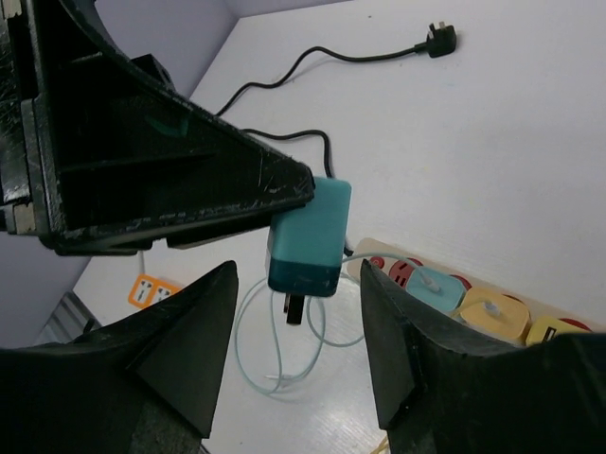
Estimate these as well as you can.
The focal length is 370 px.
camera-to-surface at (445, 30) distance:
19 inches
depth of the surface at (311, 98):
23 inches
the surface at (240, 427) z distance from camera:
16 inches
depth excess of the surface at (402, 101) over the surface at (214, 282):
15 inches
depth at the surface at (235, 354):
18 inches
